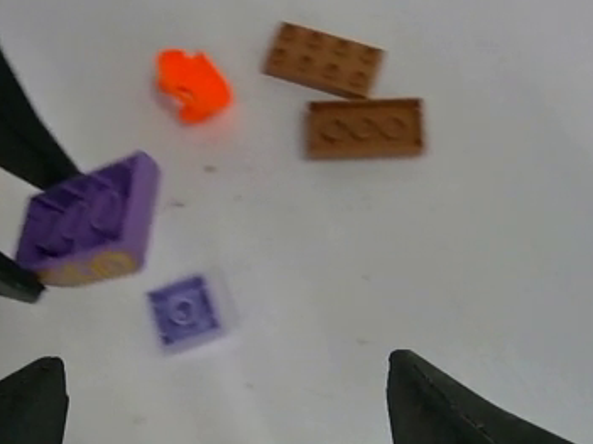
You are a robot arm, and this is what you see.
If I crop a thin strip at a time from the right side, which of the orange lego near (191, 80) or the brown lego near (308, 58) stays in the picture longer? The orange lego.
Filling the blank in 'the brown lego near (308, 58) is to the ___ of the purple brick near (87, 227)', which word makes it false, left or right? Left.
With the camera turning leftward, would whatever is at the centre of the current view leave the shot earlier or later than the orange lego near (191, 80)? Earlier.
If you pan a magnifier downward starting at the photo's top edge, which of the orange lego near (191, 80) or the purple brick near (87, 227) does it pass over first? The orange lego.
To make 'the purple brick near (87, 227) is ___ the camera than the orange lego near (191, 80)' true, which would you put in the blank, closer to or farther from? Closer to.
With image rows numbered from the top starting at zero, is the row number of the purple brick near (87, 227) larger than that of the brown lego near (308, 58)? Yes.
